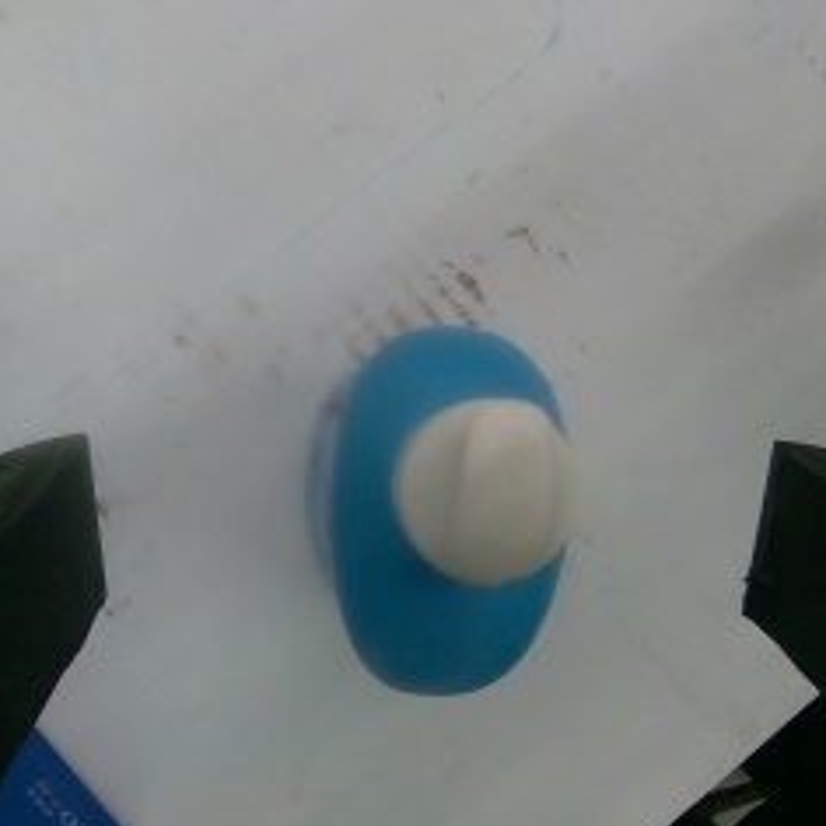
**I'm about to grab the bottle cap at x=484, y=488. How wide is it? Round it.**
About 1 inch across.

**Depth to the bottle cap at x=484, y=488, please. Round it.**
Maybe 5 inches.

